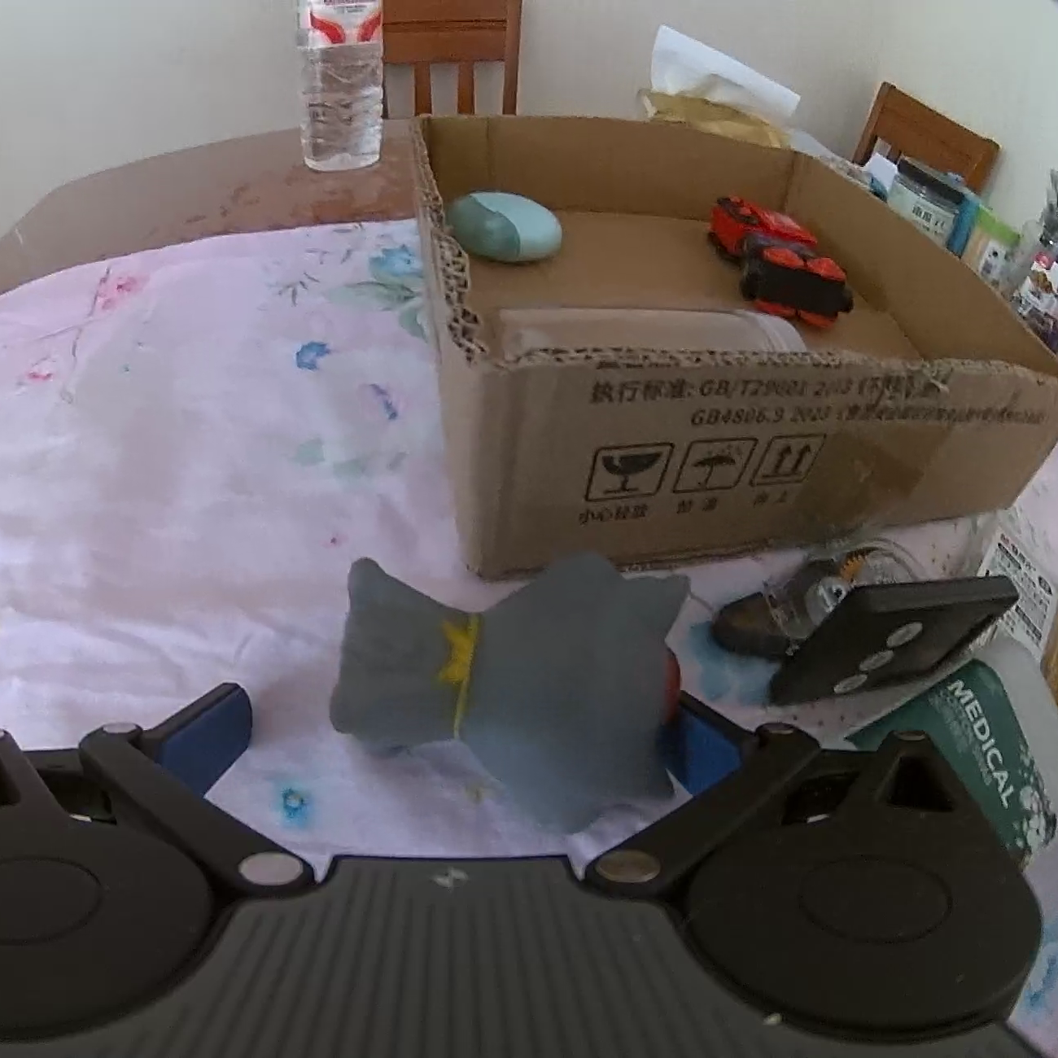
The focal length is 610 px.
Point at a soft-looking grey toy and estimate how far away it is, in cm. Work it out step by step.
Pixel: (504, 679)
Opposite edges: (337, 672), (669, 703)
Span in pixels = sqrt((669 - 337)^2 + (703 - 672)^2) = 333 px
Physical span: about 6.9 cm
Distance from the camera = focal length * physical span / span in pixels = 610 * 6.9 / 333 = 12.6 cm
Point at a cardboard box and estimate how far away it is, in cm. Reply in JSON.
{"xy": [741, 455], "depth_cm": 13.9}
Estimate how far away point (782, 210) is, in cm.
30.9
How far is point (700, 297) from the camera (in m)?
0.249
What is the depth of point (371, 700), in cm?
12.0
